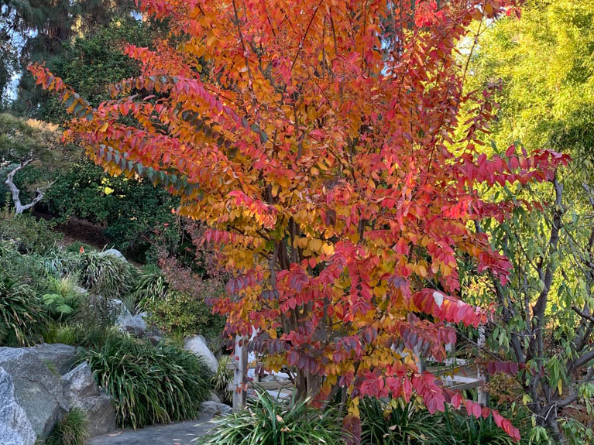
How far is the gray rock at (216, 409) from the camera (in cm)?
743.8
